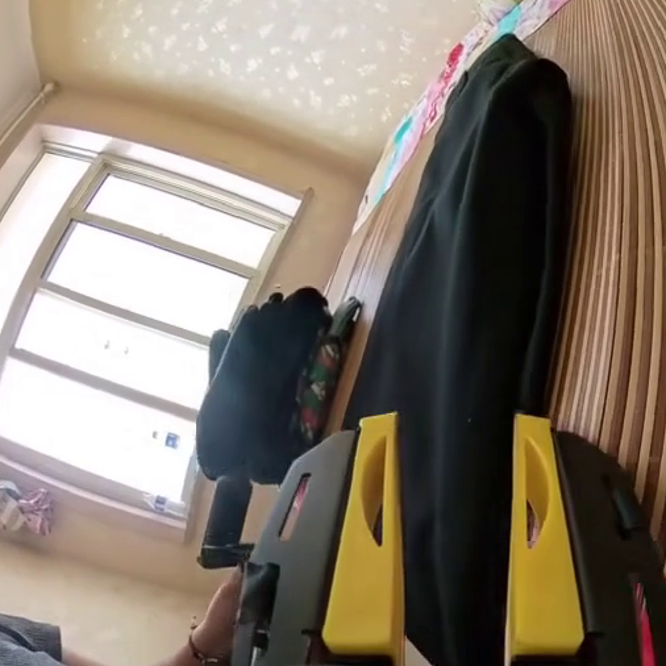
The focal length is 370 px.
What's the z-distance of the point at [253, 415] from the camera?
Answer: 0.8 m
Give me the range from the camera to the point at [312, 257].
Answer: 2.4 m
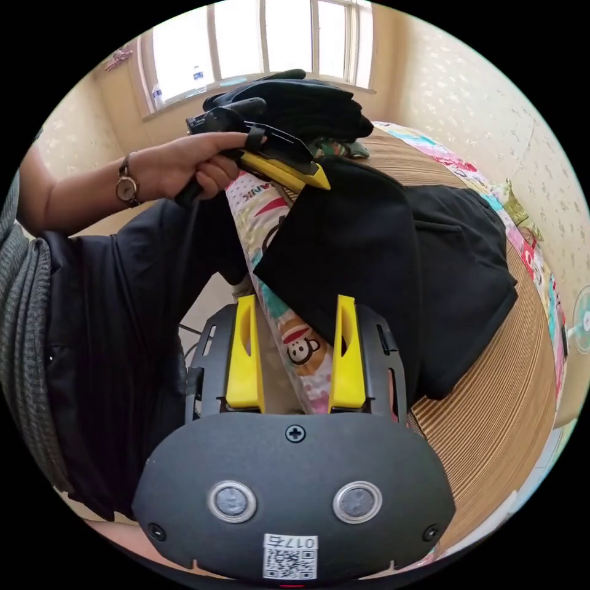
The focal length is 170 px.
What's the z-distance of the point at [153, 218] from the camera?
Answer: 0.3 m
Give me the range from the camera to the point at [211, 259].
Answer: 0.4 m
